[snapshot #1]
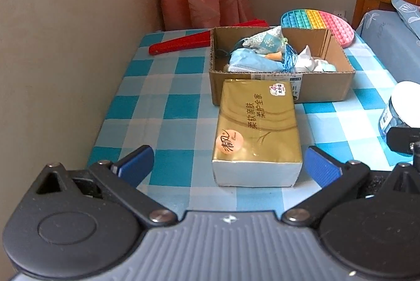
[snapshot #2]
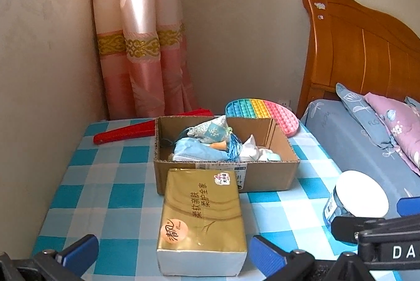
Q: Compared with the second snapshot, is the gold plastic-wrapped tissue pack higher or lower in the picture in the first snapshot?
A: Higher
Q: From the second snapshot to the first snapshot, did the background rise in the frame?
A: Yes
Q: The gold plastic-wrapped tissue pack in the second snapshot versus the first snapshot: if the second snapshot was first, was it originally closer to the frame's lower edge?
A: Yes
